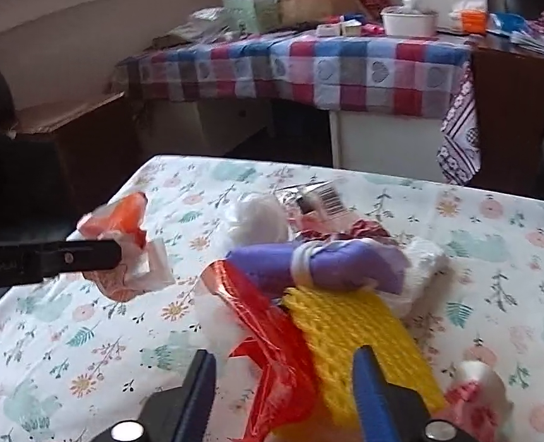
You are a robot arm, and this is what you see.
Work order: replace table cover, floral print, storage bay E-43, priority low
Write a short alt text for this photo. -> Colourful crumpled wrappers and plastic lie heaped on a table with a floral cover.
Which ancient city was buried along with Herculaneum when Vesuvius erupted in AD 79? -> Pompeii
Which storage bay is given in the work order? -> The storage bay given is E-43.
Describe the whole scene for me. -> A pile of crumpled items in red, yellow, purple and white sits on a white table cover printed with flowers and leaves. Dark gripper parts show at the left and bottom edges. Behind is another surface with a checked cloth and assorted items on top.
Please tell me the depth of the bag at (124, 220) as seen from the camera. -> 23.7 centimeters
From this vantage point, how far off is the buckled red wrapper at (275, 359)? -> 13.7 centimeters
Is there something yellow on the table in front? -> Yes, there is.
